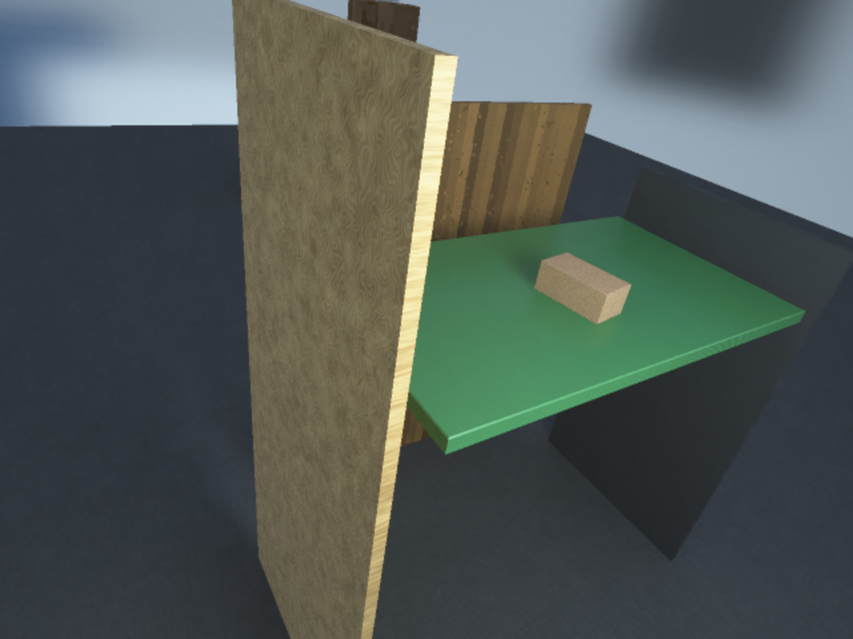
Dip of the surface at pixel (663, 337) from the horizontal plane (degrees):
0
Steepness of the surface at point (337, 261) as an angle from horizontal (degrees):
90
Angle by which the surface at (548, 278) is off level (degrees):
90
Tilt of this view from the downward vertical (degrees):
58
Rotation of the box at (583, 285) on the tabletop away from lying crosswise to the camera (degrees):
49
